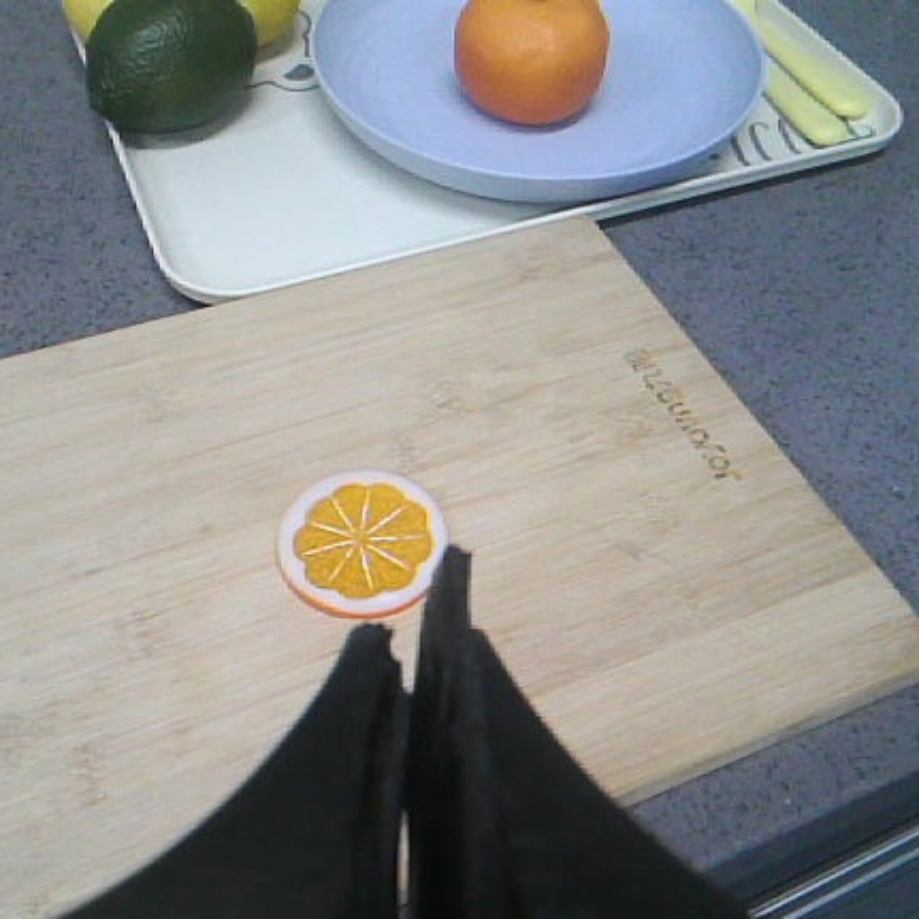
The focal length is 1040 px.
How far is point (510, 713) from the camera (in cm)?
9.9
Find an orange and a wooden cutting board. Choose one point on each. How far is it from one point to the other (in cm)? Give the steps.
Orange: pixel (527, 54), depth ≈ 48.1 cm
Wooden cutting board: pixel (69, 645), depth ≈ 32.5 cm
Difference in the image plane ≈ 29.0 cm
Depth difference = 48.1 − 32.5 = 15.6 cm
Straight-line distance = √(difference in the image plane² + depth difference²) = √(29.0² + 15.6²) = 32.9 cm
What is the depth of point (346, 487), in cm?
36.4
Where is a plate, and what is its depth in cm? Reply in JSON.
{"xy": [679, 90], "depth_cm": 55.0}
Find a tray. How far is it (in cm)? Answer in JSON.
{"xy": [278, 201], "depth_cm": 48.8}
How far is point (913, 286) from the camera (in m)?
0.453
